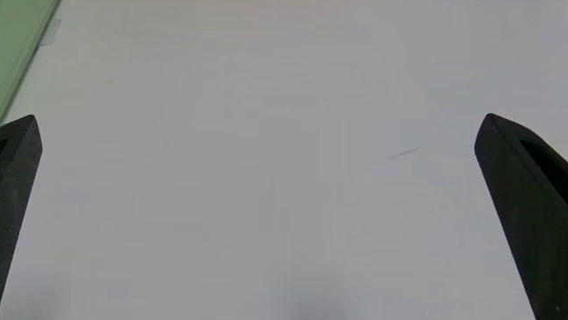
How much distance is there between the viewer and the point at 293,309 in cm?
20.5

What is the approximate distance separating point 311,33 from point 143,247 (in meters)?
0.183

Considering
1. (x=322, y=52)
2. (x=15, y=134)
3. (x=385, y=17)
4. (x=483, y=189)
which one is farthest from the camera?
(x=385, y=17)

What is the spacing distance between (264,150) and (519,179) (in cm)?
16.6

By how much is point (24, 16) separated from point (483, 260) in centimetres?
29.1

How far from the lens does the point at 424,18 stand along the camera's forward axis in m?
0.370

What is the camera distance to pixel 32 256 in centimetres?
21.0

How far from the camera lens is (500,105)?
306 mm

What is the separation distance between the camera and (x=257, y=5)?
37.0 centimetres

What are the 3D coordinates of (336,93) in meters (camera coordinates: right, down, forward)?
(0.026, -0.035, 0.304)

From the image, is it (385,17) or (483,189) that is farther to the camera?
(385,17)

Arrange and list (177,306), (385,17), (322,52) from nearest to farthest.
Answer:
(177,306)
(322,52)
(385,17)

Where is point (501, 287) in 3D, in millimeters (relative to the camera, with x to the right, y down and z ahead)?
(79, 47, 222)

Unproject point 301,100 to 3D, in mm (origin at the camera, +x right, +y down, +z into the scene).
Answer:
(8, -31, 298)

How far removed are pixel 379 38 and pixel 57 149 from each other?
19.8 cm

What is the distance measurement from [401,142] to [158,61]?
0.455 ft

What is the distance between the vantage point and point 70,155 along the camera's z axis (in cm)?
25.4

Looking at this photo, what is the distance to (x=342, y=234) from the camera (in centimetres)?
23.4

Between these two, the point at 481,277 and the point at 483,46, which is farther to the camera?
the point at 483,46

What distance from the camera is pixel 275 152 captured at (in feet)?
0.874

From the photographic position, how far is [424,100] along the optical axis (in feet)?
0.999

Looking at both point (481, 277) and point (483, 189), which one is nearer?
point (481, 277)
